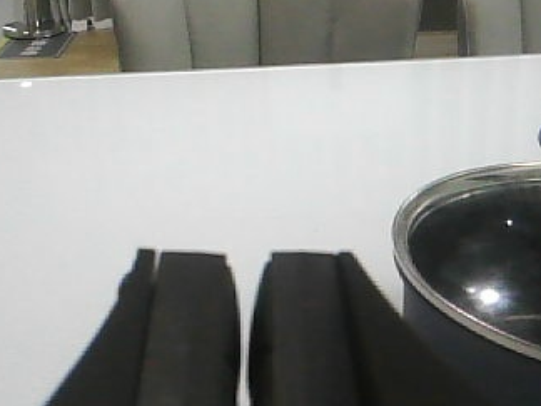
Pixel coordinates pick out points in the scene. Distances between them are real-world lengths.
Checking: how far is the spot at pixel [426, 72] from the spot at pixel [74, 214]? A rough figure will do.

43 cm

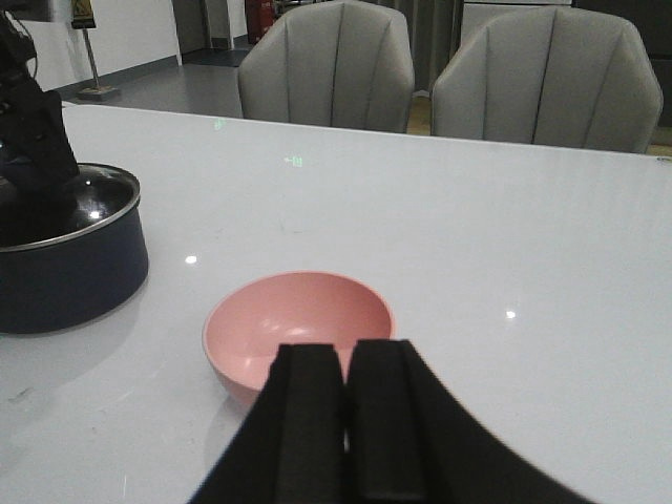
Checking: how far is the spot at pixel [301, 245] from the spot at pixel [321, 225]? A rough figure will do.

5 cm

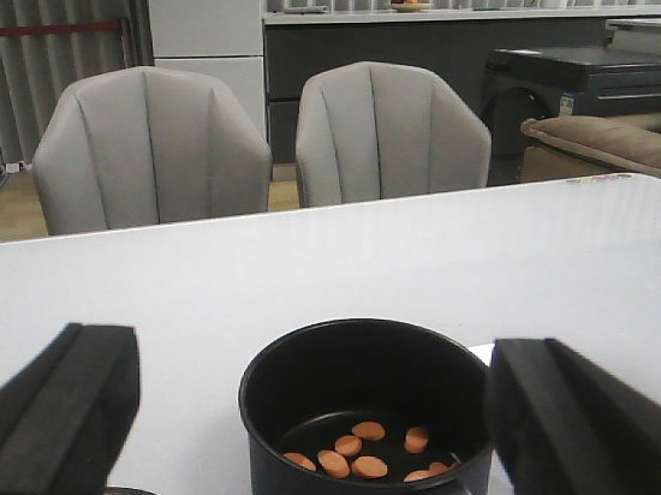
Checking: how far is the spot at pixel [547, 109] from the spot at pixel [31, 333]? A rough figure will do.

194 cm

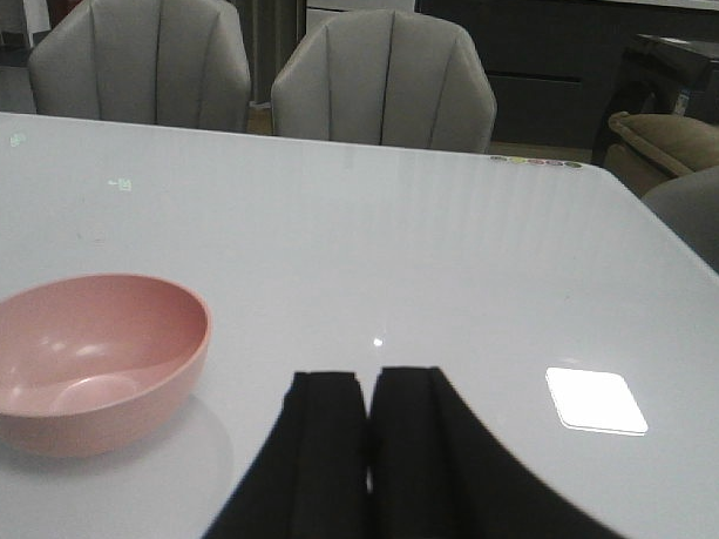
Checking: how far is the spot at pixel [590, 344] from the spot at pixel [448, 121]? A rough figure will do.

87 cm

